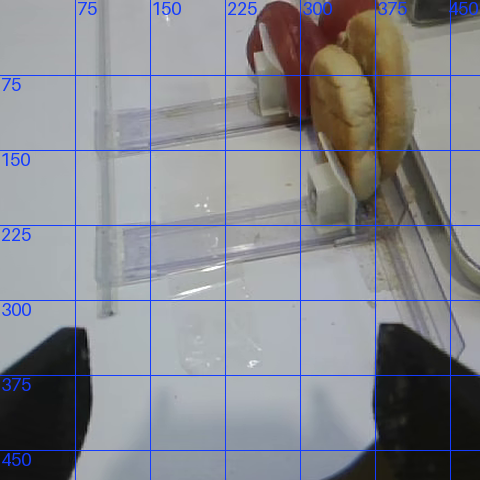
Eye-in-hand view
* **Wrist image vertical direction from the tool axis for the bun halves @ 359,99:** up
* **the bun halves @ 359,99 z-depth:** 26.6 cm
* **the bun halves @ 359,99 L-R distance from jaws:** right: 6.5 cm
